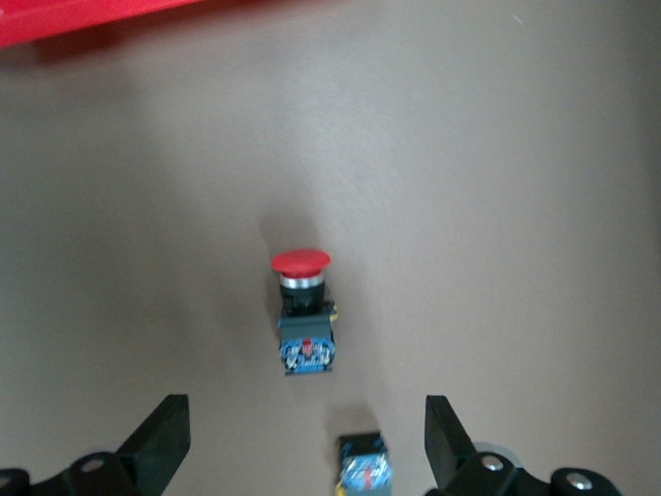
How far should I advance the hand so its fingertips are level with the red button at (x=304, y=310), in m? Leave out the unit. 0.094
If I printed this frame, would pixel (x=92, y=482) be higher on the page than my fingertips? no
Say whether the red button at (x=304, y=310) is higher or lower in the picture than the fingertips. higher
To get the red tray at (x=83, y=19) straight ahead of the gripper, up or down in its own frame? up
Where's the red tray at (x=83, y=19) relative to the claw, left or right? left
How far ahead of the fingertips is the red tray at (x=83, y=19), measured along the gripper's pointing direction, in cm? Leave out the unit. 6.8
